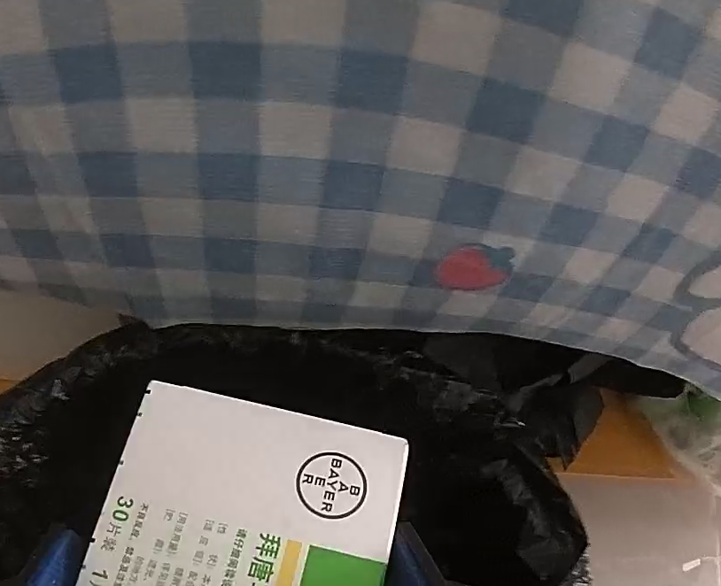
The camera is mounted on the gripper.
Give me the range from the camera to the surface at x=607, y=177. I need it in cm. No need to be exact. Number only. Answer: 13
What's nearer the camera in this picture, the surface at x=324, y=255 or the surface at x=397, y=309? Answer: surface at x=324, y=255
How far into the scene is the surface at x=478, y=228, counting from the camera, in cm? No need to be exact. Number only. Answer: 14
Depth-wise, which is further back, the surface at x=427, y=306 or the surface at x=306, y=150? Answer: surface at x=427, y=306
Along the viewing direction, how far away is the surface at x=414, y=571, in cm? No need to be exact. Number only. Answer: 9
